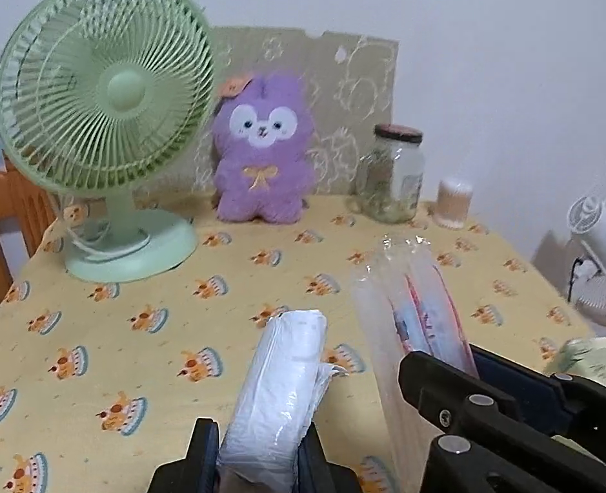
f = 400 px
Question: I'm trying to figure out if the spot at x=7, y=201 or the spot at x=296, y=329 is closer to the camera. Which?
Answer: spot at x=296, y=329

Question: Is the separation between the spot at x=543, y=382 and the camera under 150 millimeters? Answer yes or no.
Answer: Yes.

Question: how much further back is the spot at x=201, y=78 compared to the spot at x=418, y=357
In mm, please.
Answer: 237

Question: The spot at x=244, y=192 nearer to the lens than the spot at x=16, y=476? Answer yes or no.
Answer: No.

